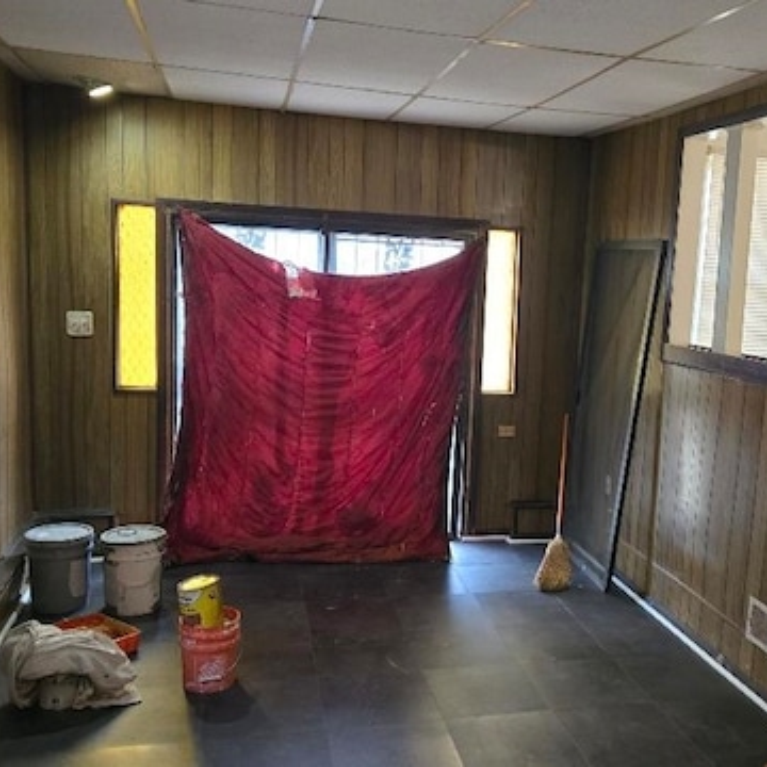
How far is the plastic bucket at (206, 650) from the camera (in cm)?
329.1
